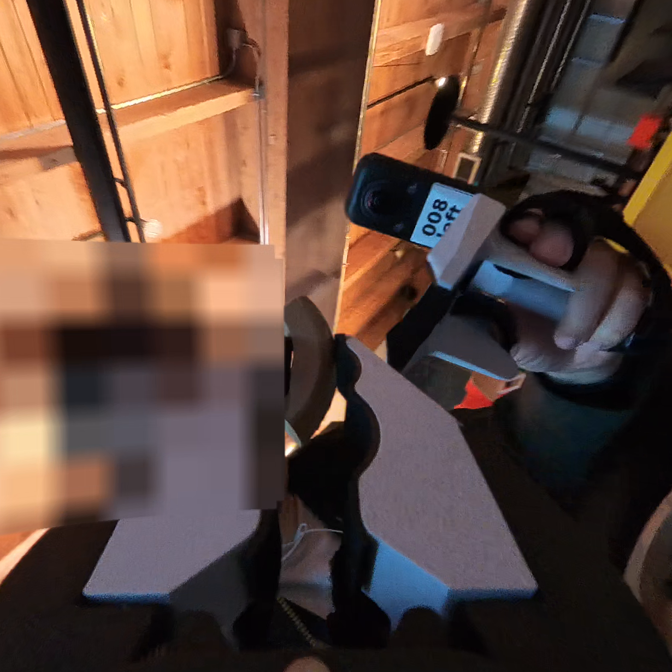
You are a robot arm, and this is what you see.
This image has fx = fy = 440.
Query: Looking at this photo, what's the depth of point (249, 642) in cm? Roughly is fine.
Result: 28 cm
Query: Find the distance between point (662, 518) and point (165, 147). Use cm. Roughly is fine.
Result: 351 cm
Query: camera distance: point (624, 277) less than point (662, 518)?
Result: no
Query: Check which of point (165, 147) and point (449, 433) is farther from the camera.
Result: point (165, 147)
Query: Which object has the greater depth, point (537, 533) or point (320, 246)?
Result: point (320, 246)
